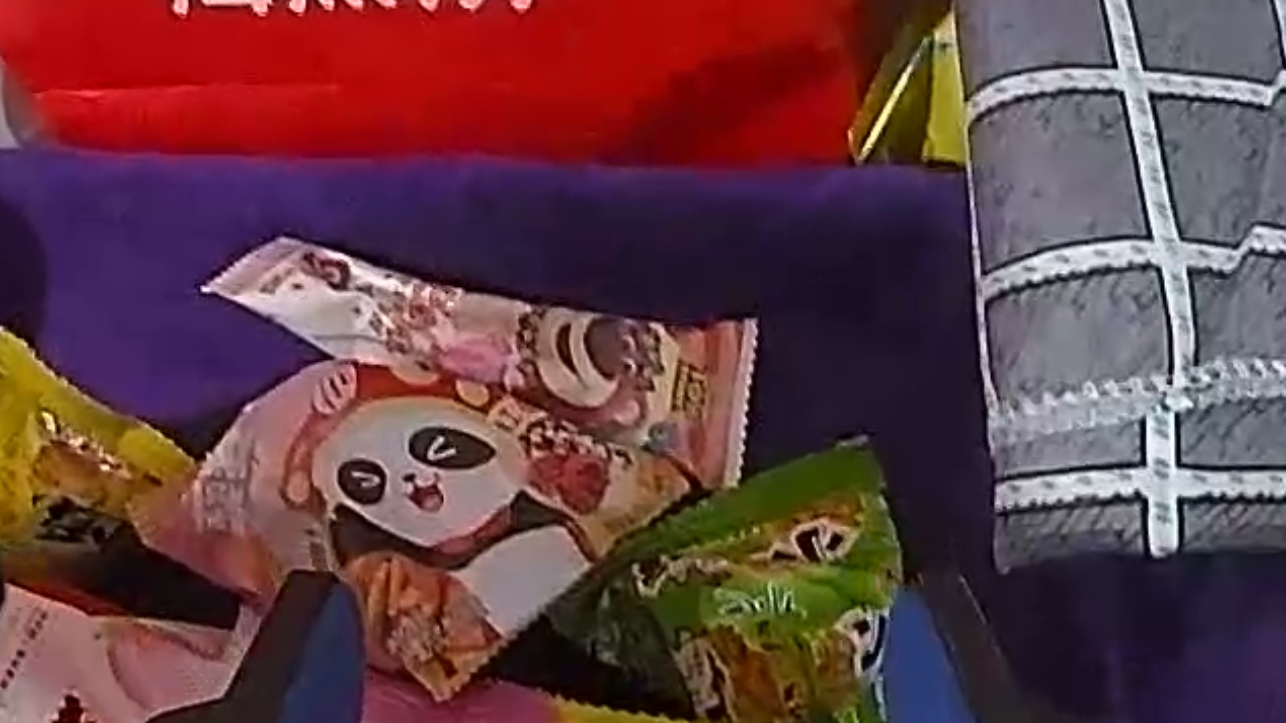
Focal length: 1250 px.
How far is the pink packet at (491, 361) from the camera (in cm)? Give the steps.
Physical size ≈ 10.8 cm
Endpoints: (276, 323), (748, 407)
Size in pixels = √((748 − 276)² + (407 − 323)²) = 479 px
Depth = focal length × physical size ÷ size in pixels = 1250 × 10.8 ÷ 479 = 28.2 cm
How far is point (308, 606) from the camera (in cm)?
10.5
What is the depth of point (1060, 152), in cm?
23.2
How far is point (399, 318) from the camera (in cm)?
27.7
